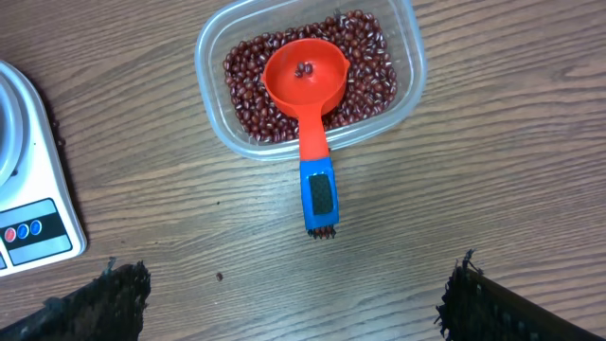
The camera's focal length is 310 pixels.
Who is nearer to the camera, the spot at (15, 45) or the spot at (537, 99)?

The spot at (537, 99).

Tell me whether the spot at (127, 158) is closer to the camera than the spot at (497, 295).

No.

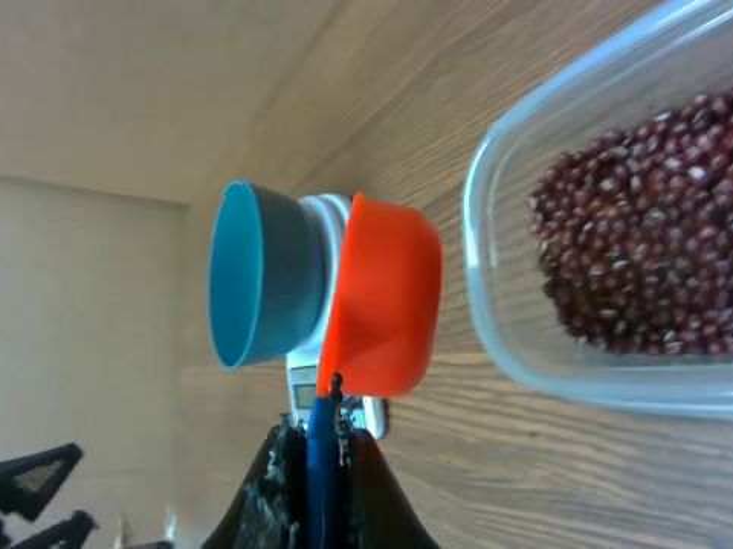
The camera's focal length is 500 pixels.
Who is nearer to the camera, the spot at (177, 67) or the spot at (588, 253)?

The spot at (588, 253).

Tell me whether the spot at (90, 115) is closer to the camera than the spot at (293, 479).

No.

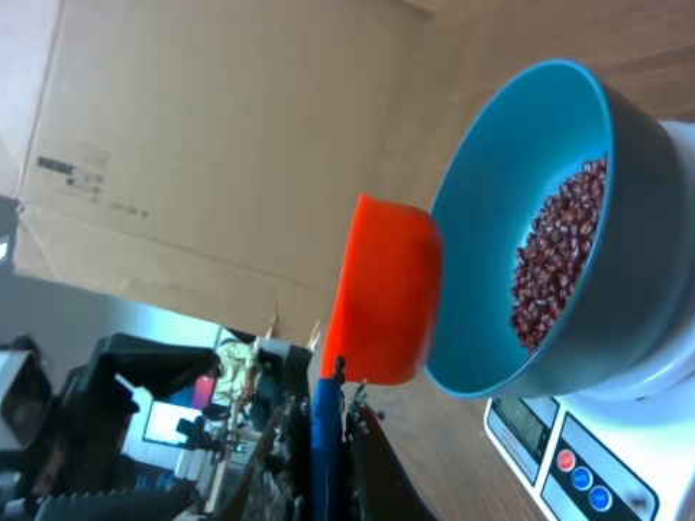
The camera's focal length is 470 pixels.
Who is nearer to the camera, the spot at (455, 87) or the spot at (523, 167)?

The spot at (523, 167).

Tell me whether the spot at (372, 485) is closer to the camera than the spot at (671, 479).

Yes.

